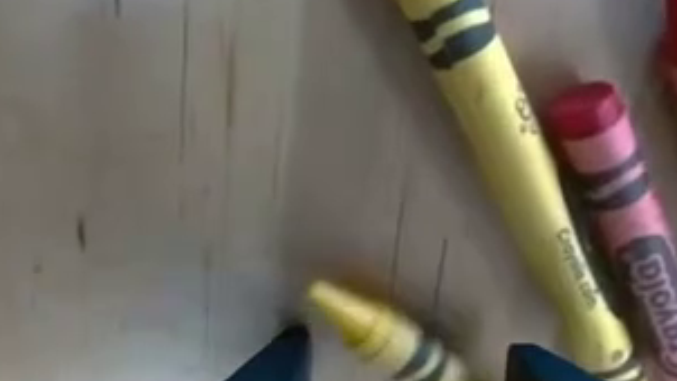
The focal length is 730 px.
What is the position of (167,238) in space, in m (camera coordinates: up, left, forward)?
(-0.006, 0.022, 0.092)

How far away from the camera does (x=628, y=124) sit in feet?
0.278

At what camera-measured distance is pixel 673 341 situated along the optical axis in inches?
3.98

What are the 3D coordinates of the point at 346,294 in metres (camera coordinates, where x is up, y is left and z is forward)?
(-0.014, -0.001, 0.096)

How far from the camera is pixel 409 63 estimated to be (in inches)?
3.30

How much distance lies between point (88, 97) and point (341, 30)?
29mm

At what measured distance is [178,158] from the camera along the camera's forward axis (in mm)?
87

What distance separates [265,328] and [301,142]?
2.8 centimetres

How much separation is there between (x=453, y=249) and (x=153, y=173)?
40mm

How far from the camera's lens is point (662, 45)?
85 mm

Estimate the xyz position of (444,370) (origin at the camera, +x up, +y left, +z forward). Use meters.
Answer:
(-0.026, -0.015, 0.101)

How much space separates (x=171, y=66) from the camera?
0.082 metres

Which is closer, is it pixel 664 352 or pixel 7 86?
pixel 7 86

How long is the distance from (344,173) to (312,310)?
21 mm

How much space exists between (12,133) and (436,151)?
4.9cm

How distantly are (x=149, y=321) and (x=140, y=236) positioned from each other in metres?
0.014

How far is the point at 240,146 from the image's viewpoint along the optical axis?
3.43 inches

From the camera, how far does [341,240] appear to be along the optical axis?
0.310 feet

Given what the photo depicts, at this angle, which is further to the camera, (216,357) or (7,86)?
(216,357)

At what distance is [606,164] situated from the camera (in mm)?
86
